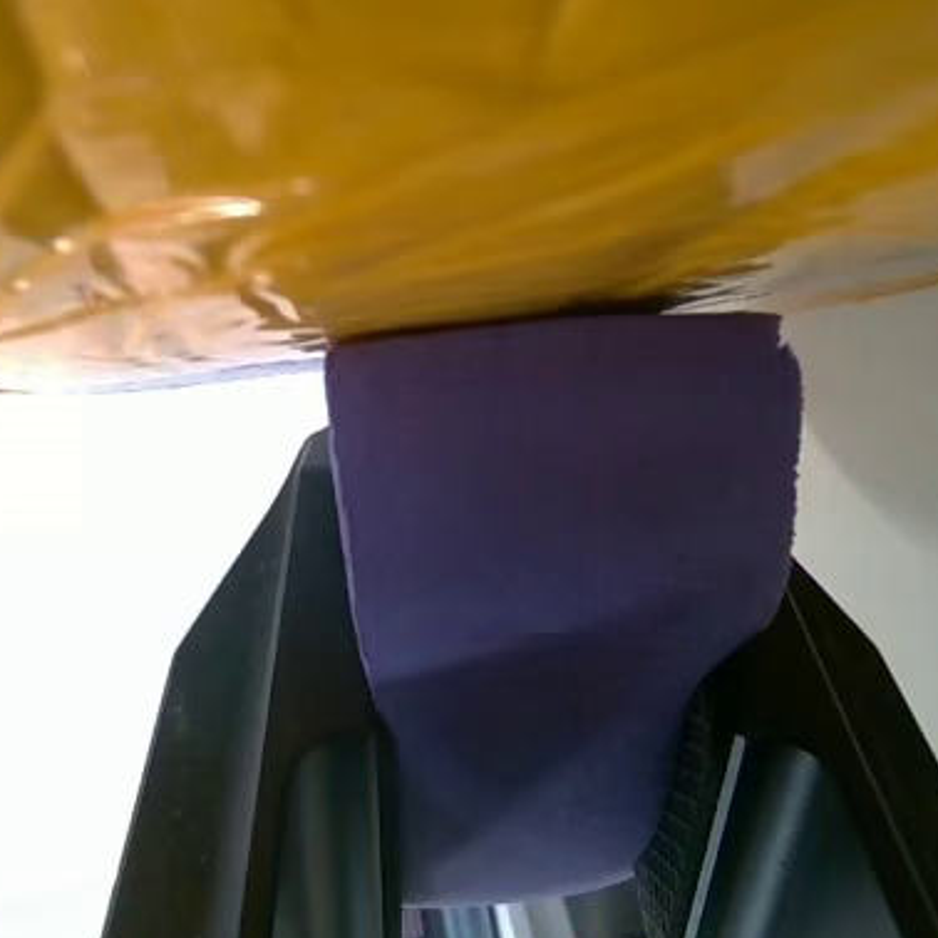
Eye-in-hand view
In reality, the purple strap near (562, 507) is 3 cm wide.
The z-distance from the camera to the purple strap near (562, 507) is 6 cm.
